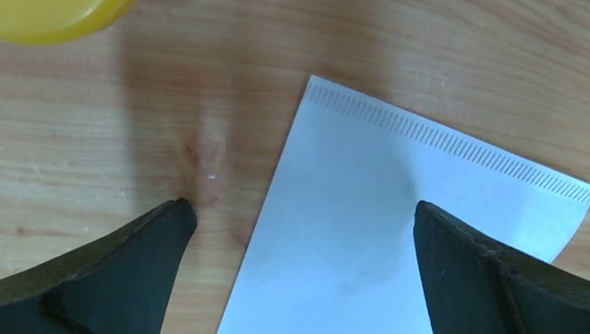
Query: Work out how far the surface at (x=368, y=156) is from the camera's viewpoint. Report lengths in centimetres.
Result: 14.9 centimetres
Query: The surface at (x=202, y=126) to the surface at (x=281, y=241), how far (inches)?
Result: 2.0 inches
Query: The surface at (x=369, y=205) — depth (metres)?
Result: 0.157 metres
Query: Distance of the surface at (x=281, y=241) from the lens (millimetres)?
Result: 161 millimetres
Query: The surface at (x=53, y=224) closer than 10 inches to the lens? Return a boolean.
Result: true
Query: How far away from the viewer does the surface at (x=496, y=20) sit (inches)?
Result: 5.2 inches
